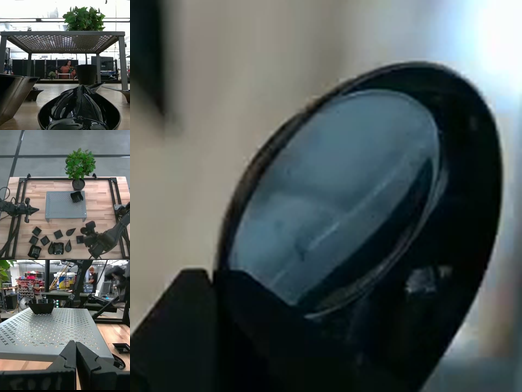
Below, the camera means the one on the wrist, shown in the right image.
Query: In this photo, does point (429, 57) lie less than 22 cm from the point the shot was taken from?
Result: No
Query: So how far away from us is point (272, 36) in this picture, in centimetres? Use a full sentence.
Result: In camera coordinates, point (272, 36) has a depth of 33.2 cm.
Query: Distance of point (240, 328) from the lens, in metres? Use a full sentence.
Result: The estimated depth of point (240, 328) from the camera is 0.089 m.
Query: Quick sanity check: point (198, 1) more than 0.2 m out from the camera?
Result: Yes
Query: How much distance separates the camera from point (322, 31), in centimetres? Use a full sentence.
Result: The depth of point (322, 31) is 35.1 cm.
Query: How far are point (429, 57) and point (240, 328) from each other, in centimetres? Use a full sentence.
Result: The distance of point (429, 57) from point (240, 328) is about 32.7 cm.
